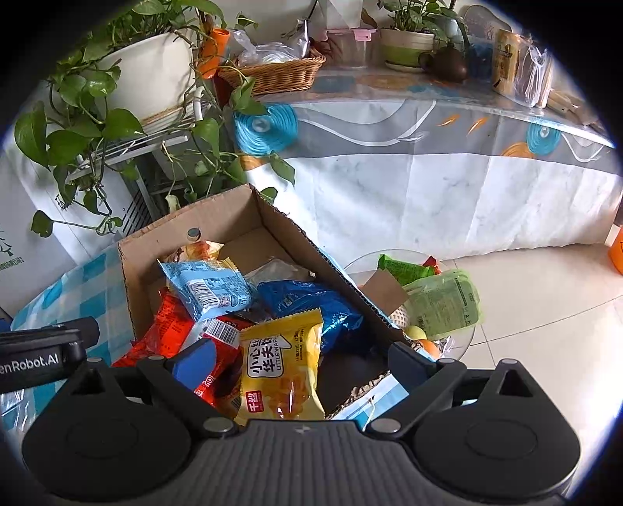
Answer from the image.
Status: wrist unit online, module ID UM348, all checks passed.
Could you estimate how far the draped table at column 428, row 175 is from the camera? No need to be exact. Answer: 50 centimeters.
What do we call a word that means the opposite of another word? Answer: A word with the opposite meaning is called an antonym.
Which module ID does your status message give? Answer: The module ID is UM348.
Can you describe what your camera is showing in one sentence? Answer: My gripper is in front of an open cardboard box full of colourful snack packets, with leafy potted plants and a cloth-covered table behind it.
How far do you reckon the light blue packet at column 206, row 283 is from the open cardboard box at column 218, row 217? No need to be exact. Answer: 15 centimeters.
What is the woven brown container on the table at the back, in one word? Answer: Basket
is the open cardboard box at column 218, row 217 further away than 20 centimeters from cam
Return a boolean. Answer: True
